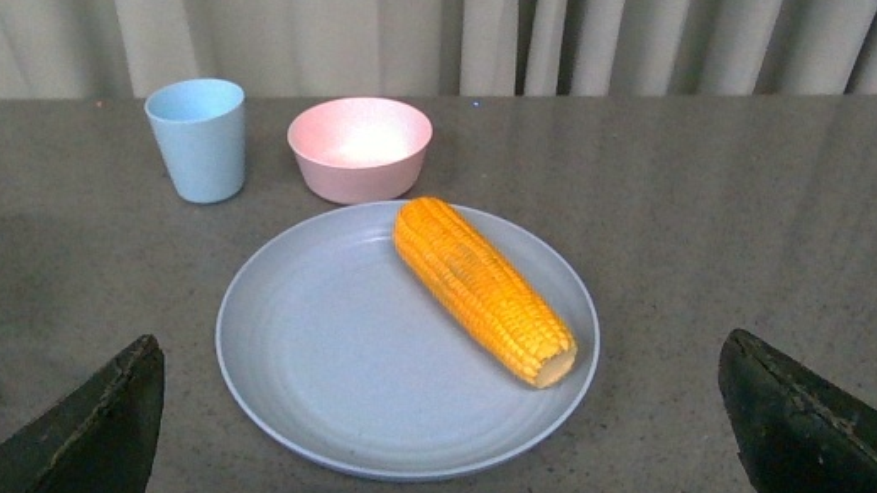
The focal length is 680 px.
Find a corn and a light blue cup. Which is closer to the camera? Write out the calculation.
Corn: pixel (468, 276), depth: about 40.5 cm
Light blue cup: pixel (183, 103), depth: about 56.6 cm
Comparison: 40.5 < 56.6
Closer: corn
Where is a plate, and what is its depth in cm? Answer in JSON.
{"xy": [343, 360], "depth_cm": 40.6}
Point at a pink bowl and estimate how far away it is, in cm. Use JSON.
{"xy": [359, 146], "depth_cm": 61.9}
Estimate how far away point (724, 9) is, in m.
0.697
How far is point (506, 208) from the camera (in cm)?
54.9
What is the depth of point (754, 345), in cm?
9.3
